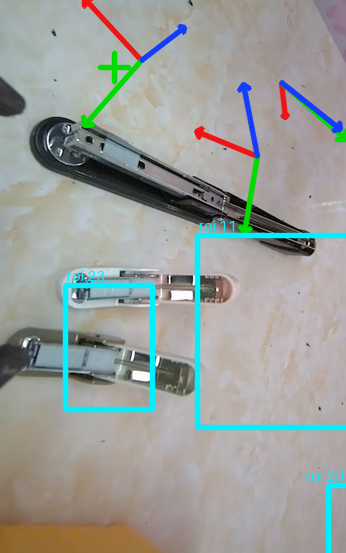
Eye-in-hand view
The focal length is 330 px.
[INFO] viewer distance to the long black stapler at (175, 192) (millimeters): 248
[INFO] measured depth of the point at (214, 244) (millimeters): 309
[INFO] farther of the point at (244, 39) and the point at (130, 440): point at (244, 39)
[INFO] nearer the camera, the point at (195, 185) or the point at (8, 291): point at (8, 291)
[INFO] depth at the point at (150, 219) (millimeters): 265
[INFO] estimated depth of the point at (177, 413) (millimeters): 291
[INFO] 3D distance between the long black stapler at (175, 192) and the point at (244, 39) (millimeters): 224
